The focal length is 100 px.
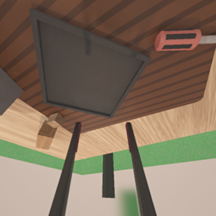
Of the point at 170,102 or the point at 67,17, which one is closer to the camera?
the point at 67,17

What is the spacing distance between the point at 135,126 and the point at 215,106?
20.4 cm

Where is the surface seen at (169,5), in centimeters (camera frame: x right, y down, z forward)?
(7.5, -12.5, 12.6)

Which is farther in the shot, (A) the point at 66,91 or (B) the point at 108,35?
(A) the point at 66,91

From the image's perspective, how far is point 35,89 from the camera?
0.21 meters

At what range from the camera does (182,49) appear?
5.63 inches

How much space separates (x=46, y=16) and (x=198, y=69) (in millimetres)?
254

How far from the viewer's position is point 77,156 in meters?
0.54

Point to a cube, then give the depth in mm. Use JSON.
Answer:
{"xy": [56, 120], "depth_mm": 256}

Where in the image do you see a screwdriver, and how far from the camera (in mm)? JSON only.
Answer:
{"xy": [191, 39], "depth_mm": 132}

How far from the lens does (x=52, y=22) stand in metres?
0.12

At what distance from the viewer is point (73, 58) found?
165 millimetres

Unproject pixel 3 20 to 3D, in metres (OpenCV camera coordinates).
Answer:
(-0.142, -0.118, 0.130)

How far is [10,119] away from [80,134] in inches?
8.65

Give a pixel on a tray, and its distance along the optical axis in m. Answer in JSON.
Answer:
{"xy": [82, 67], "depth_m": 0.176}

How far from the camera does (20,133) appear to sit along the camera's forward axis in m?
0.35

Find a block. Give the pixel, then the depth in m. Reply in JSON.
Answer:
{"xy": [45, 136], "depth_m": 0.272}

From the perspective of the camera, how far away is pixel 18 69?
18.0 centimetres

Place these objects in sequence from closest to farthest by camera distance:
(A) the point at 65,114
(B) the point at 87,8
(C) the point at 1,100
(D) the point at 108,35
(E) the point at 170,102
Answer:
(B) the point at 87,8
(D) the point at 108,35
(C) the point at 1,100
(E) the point at 170,102
(A) the point at 65,114

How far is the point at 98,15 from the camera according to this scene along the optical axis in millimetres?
130

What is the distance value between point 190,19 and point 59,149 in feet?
1.91
